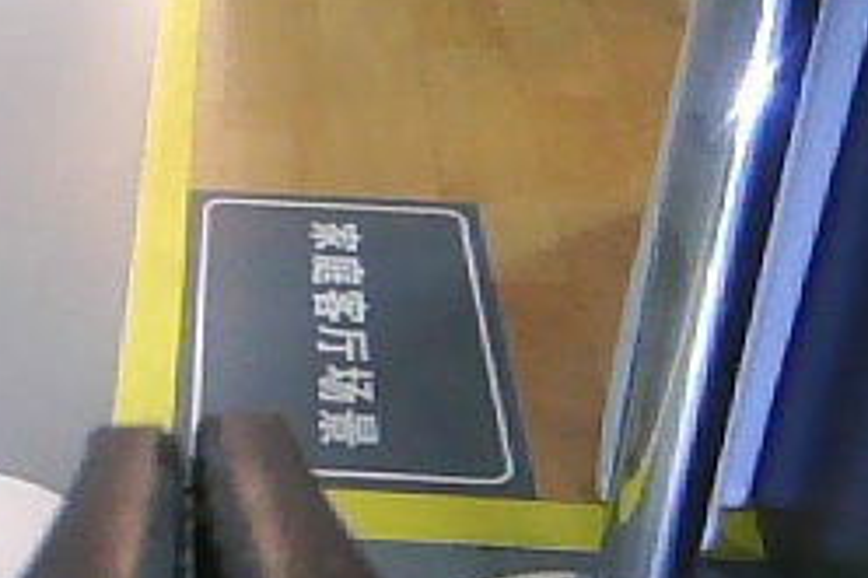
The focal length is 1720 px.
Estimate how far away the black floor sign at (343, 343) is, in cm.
158.8
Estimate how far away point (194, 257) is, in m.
1.727
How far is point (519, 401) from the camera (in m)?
1.542
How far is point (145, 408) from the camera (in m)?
1.530
